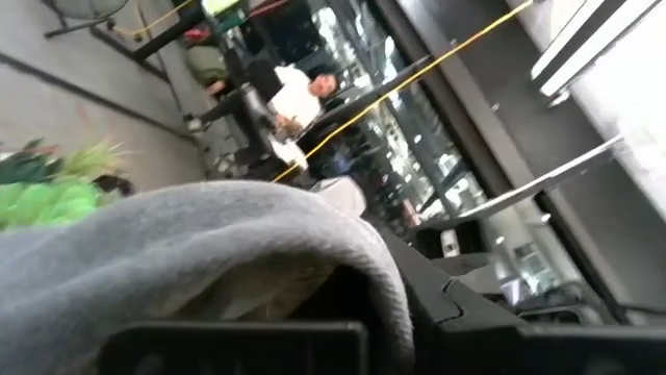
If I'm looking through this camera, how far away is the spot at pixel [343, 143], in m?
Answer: about 3.680 meters
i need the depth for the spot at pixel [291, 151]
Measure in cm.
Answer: about 246.8 centimeters
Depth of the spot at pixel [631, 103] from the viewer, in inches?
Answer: about 95.2 inches
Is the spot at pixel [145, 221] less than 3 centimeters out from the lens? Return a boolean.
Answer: false
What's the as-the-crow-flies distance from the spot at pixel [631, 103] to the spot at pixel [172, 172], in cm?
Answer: about 333.7 centimeters
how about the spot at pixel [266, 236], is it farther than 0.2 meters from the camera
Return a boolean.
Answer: false
